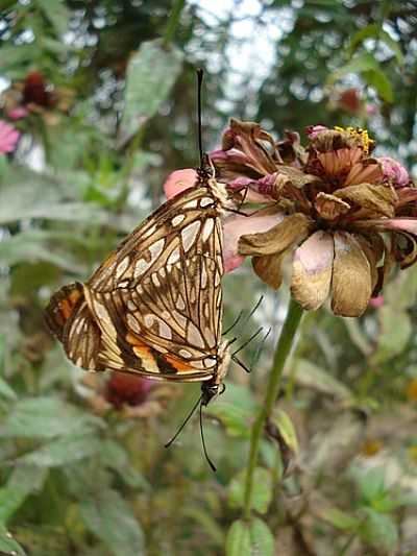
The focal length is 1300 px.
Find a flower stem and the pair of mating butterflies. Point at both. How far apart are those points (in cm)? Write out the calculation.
Flower stem: pixel (270, 395), depth ≈ 28.6 cm
Pair of mating butterflies: pixel (156, 296), depth ≈ 25.0 cm
Difference across the image ≈ 3.2 cm
Depth difference = 28.6 − 25.0 = 3.6 cm
Total distance = √(difference across the image² + depth difference²) = √(3.2² + 3.6²) = 4.8 cm
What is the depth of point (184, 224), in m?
0.249
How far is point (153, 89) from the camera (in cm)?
32.8
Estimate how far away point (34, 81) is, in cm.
41.5
